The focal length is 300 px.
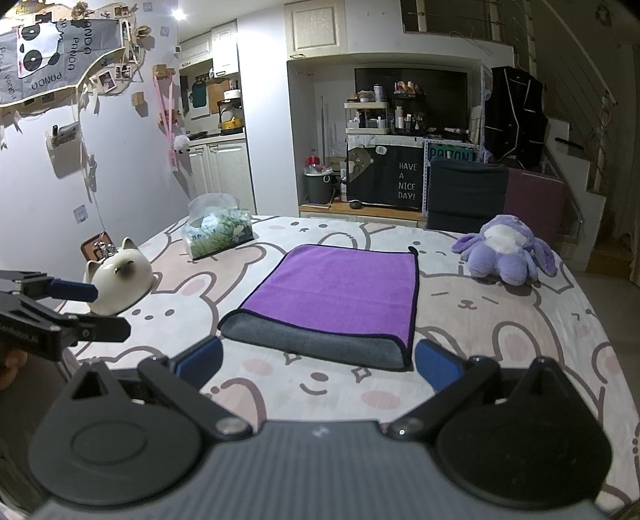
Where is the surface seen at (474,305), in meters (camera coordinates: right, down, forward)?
(0.280, 0.061, 0.487)

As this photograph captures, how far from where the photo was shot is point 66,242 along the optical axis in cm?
77.1

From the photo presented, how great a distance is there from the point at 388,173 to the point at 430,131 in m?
0.55

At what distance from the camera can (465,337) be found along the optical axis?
423 millimetres

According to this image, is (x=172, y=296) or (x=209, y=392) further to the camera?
(x=172, y=296)

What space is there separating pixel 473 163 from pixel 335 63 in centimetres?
158.1

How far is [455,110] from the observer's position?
2.02 m

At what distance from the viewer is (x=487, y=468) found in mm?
39

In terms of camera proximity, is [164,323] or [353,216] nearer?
[164,323]

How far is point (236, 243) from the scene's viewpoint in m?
0.75

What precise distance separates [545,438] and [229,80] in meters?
3.23

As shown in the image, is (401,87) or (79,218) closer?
(79,218)

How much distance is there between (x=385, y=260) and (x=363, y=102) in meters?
1.88

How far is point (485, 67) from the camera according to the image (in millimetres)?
1420

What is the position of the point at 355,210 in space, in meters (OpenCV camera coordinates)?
(0.285, -0.493, 2.372)

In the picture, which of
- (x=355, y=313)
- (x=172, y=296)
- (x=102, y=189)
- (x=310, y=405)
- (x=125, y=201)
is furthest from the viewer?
(x=125, y=201)

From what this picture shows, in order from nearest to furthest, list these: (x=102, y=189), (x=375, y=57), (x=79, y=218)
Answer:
(x=79, y=218) < (x=102, y=189) < (x=375, y=57)

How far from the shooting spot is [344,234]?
2.530ft

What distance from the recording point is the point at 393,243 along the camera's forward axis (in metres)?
0.71

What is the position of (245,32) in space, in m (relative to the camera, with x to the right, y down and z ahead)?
(-0.608, -1.953, 1.794)

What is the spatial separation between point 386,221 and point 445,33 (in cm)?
154.0

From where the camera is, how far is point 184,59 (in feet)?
7.01

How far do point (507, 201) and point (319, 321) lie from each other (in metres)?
1.78
